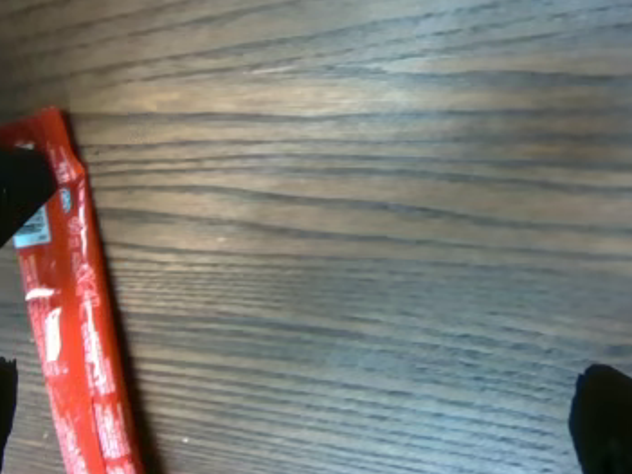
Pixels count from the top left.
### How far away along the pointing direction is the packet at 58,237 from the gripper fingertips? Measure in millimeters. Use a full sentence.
The remaining forward travel before the fingers are even with the packet at 58,237 is 88 mm.

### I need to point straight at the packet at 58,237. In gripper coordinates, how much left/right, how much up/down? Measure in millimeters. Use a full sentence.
Aligning the claw with the packet at 58,237 in the tool frame takes 76 mm to the left and 23 mm down.

